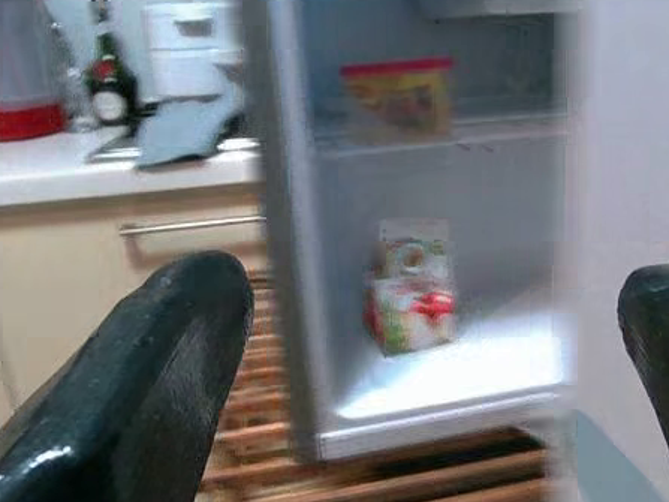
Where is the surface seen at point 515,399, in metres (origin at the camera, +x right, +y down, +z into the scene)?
(0.152, 0.124, 0.507)

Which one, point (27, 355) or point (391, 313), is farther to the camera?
point (27, 355)

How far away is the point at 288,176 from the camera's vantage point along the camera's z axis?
458mm

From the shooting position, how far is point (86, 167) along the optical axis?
0.902 m

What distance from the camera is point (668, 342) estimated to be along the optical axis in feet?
0.281

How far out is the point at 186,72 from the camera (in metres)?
1.131

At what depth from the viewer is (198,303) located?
0.084 metres

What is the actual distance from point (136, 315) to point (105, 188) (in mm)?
850

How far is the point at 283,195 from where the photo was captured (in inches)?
18.23

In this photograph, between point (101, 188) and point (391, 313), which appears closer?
point (391, 313)

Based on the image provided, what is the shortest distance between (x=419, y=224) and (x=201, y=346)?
49.4cm

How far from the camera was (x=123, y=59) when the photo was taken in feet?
4.027

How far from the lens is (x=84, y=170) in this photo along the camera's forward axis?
0.886 meters

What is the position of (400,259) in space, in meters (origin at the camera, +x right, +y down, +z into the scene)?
(0.062, 0.008, 0.567)

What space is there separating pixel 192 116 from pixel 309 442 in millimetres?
620

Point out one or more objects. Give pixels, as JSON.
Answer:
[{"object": "red lid", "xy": [398, 66]}]

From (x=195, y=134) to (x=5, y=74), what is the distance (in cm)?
41.9

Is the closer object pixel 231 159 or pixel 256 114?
pixel 256 114
